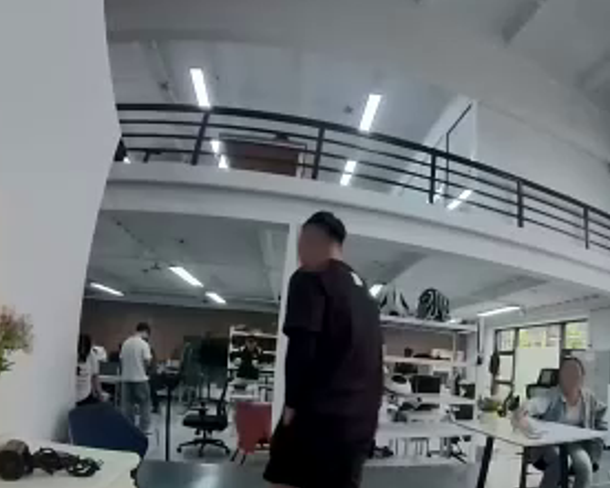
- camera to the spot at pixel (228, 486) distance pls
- ~86.3 in
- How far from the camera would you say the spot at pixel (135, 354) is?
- ~164.9 in
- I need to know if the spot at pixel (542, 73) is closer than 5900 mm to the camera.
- yes
